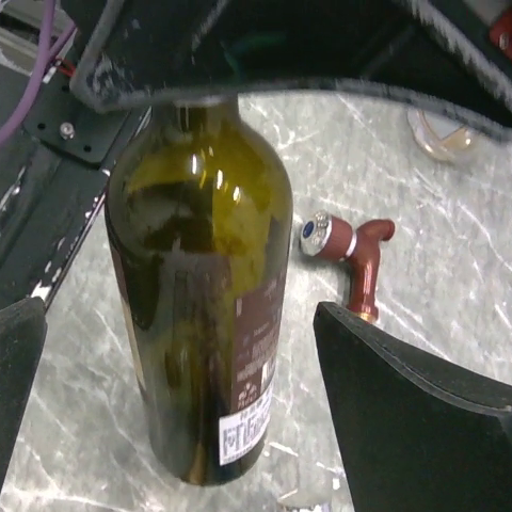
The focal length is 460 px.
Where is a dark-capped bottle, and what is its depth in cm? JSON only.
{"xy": [201, 200], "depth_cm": 15.2}
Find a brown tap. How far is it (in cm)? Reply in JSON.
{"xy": [332, 242], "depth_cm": 37.2}
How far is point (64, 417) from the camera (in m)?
0.325
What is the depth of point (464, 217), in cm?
45.2
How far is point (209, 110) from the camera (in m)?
0.145
